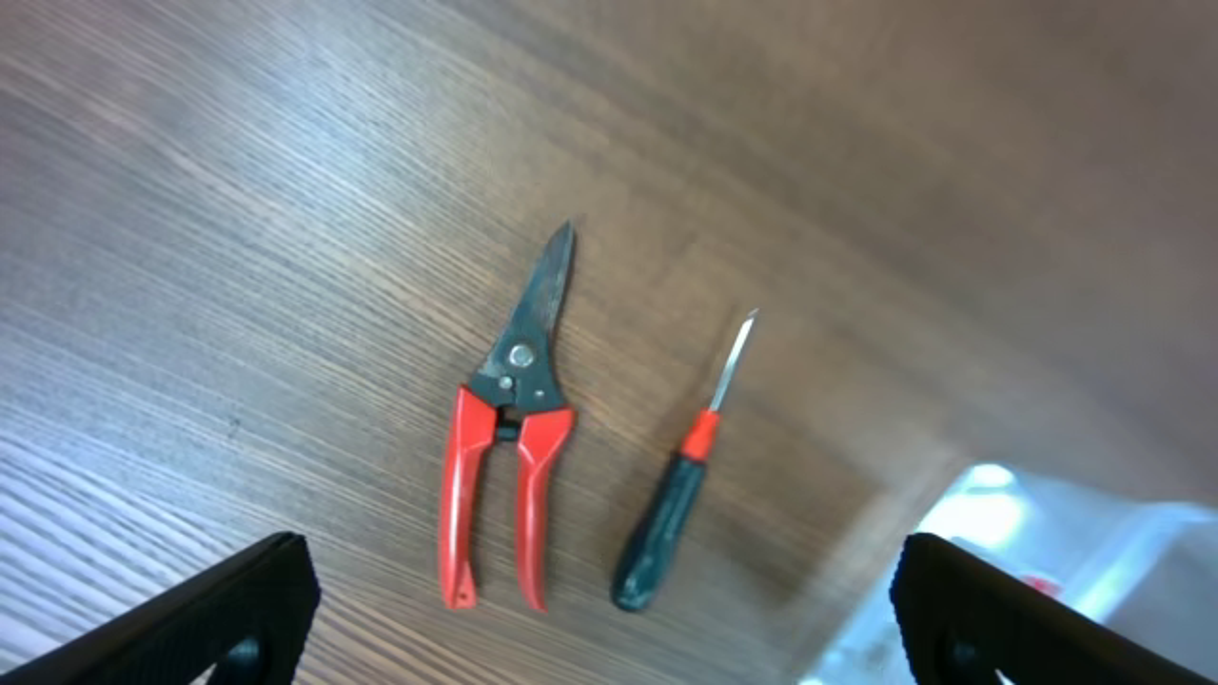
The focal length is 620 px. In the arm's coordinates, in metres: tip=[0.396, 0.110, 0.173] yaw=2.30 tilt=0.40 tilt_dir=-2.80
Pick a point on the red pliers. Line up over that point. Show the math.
Red pliers: at (514, 408)
Spot straight below the gripper: (544, 386)
Error right in the image ~ -0.012 m
Error up in the image ~ -0.011 m
Image right, in the arm's axes = (cos(yaw), sin(yaw)) = (cos(2.30), sin(2.30)) = (-0.666, 0.746)
Image up, in the arm's axes = (-sin(yaw), cos(yaw)) = (-0.746, -0.666)
Move = error right * image right + error up * image up = -0.012 * (-0.666, 0.746) + (-0.011) * (-0.746, -0.666) = (0.016, -0.002) m
Target = tip + move = (0.396, 0.110) + (0.016, -0.002) = (0.412, 0.108) m
Length of the move = sqrt(0.016**2 + (-0.002)**2) = 0.016 m
Lined up before moving (within 0.02 m)? 0.016 < 0.02, so yes
